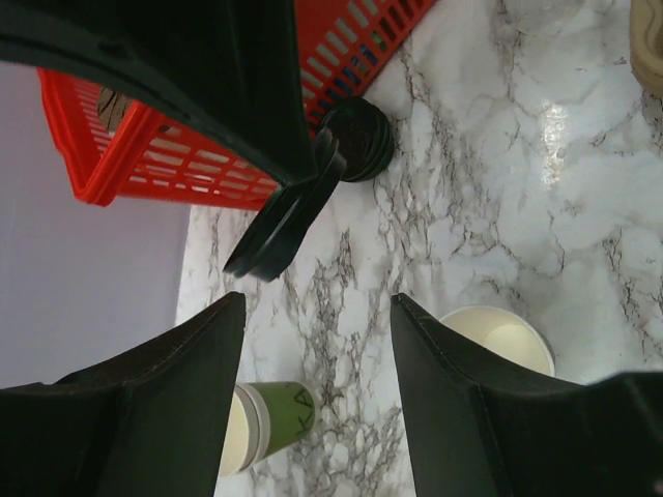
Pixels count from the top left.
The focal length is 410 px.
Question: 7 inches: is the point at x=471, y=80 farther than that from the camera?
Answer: Yes.

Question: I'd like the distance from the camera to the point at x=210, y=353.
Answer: The camera is 10.7 centimeters from the point at x=210, y=353.

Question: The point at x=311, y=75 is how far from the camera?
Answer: About 42.6 centimeters.

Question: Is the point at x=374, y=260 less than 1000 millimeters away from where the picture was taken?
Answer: Yes.

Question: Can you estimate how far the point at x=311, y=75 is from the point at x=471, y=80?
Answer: About 16.8 centimeters apart.

